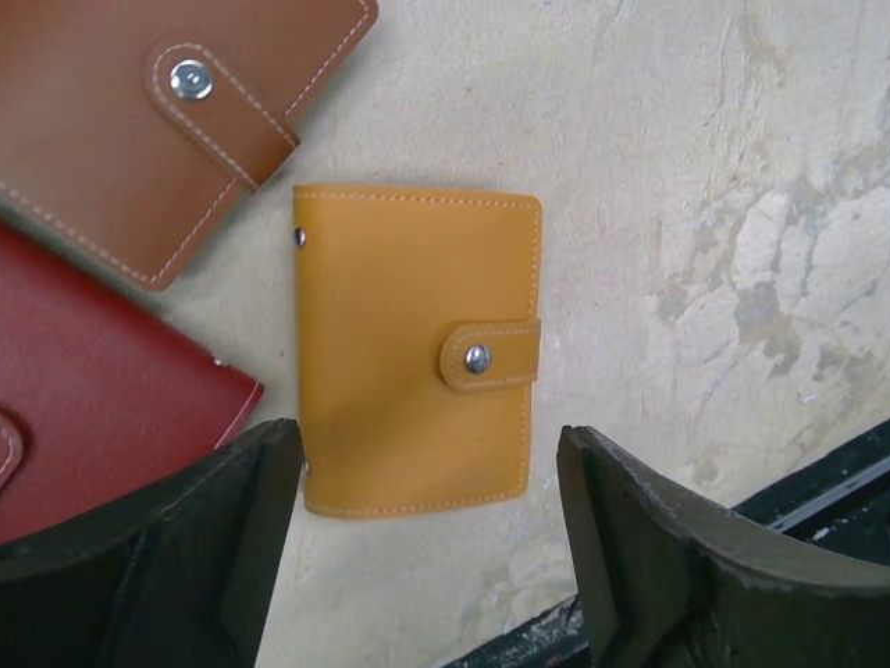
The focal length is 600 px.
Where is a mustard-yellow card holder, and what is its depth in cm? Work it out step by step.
Pixel: (410, 348)
Endpoints: (417, 188), (417, 514)
Apparent size = 514 - 188 = 326 px
Physical size ≈ 10.4 cm
Distance from the camera = focal length × physical size / apparent size = 600 × 10.4 / 326 = 19.1 cm
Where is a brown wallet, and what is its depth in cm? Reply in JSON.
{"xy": [125, 110], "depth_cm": 15.2}
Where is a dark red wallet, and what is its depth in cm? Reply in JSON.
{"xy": [13, 348], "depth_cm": 15.3}
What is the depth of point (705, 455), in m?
0.266
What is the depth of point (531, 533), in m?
0.242
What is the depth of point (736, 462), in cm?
27.2
